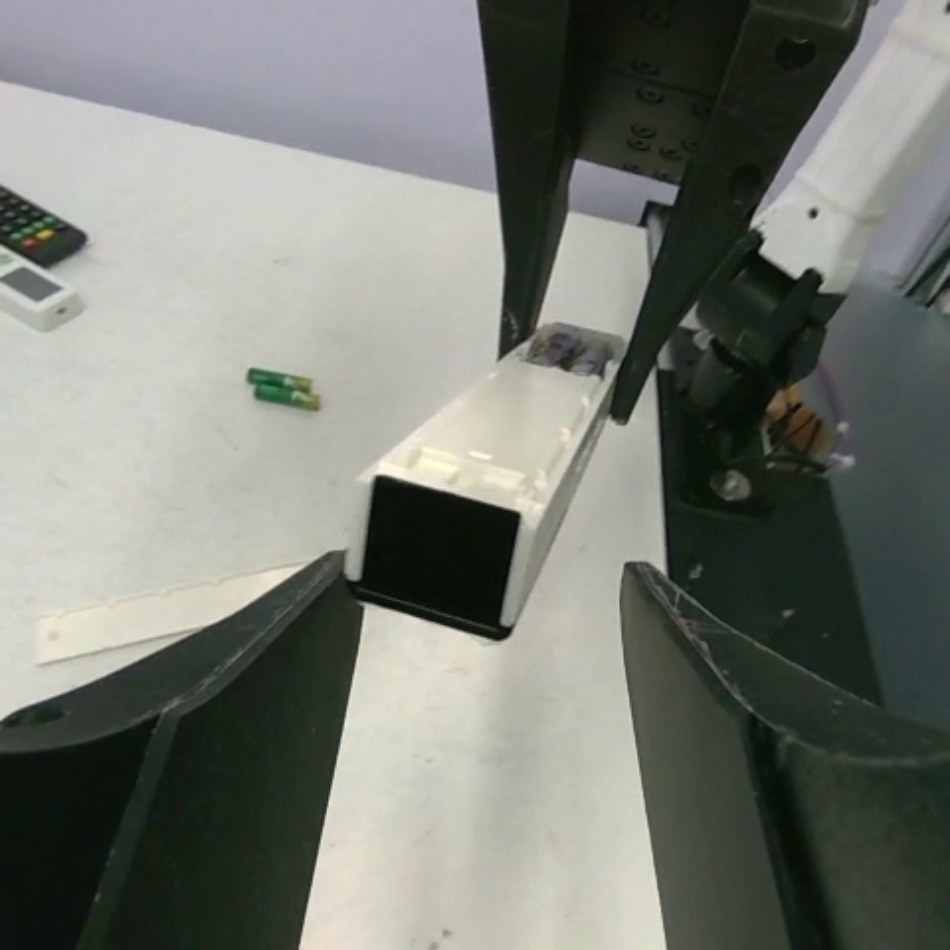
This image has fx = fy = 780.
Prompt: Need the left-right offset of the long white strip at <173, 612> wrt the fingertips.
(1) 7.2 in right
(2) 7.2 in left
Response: 2

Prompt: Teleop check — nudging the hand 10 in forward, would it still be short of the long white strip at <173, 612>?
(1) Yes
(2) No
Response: 2

